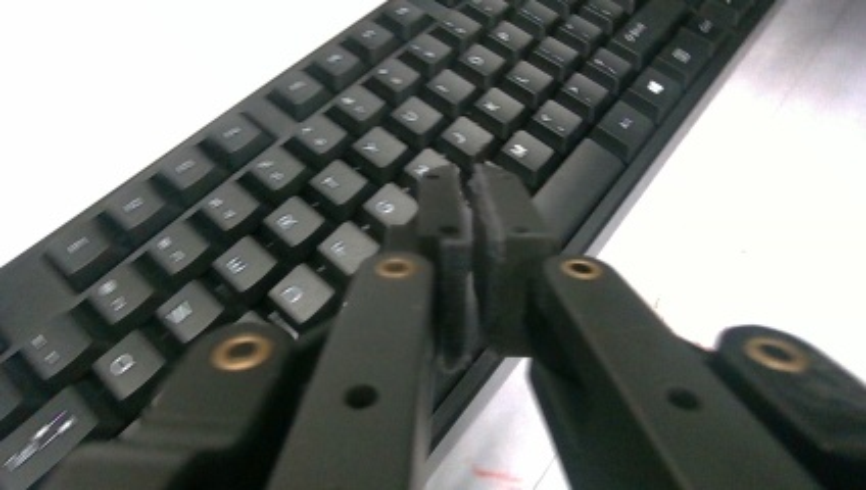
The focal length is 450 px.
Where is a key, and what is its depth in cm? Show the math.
Position in the image: (301, 295)
Endpoints: (283, 316), (321, 278)
Span in the image = sqrt((321 - 283)^2 + (316 - 278)^2) = 54 px
True span ≈ 1.4 cm
Depth = focal length * true span / span in the image = 450 * 1.4 / 54 = 11.7 cm
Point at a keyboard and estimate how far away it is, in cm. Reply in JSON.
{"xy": [552, 88], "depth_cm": 16.7}
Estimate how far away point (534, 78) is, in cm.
16.5
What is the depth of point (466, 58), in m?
0.168
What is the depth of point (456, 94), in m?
0.160
